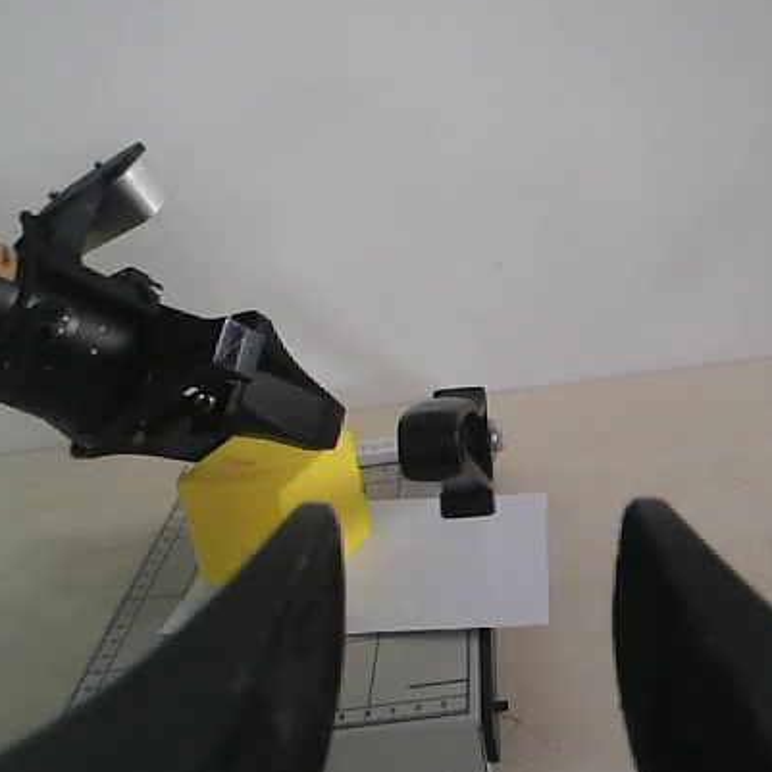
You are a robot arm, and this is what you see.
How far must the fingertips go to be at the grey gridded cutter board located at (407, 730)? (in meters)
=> 0.282 meters
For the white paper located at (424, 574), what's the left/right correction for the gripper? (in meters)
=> 0.025 meters left
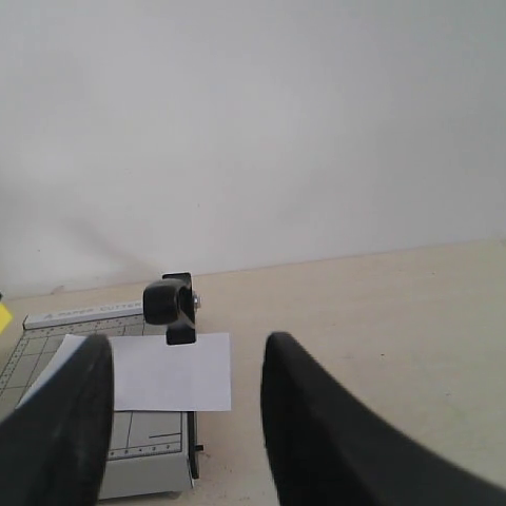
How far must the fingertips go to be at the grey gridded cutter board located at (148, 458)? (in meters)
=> 0.282 meters
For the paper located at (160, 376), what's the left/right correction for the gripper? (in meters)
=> 0.022 meters left
